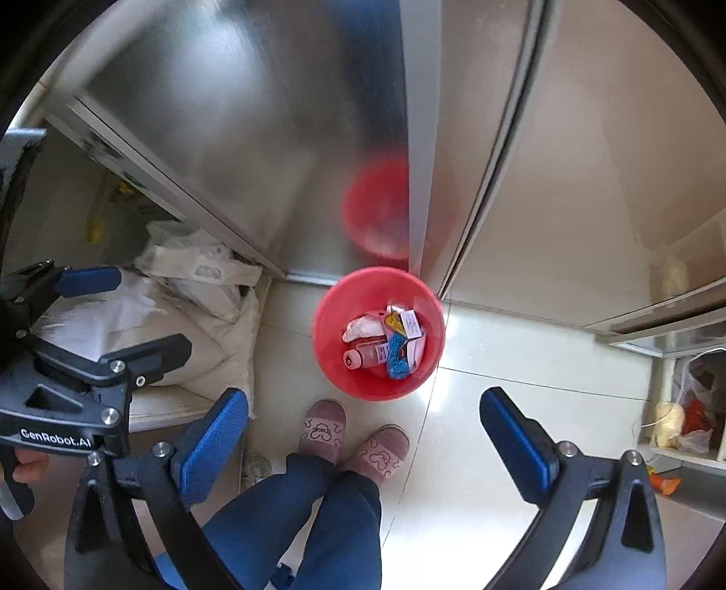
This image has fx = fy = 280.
Q1. From this vantage point, how far off is the spot at [279, 166]?
A1. Approx. 22.6 cm.

Q2. From this vantage point, how far off is the spot at [470, 478]?
A2. Approx. 57.4 cm.

Q3. From this vantage point, how far off is the spot at [510, 512]?
A3. Approx. 53.2 cm.

Q4. From this vantage point, how far off is the spot at [543, 345]?
A4. Approx. 60.2 cm.

Q5. From this vantage point, how far off is the spot at [429, 238]?
A5. Approx. 32.1 cm.

Q6. From this vantage point, how far off is the spot at [480, 272]?
A6. Approx. 39.6 cm.

Q7. What's the distance from my viewpoint to the spot at [539, 243]?
A7. Approx. 25.6 cm.

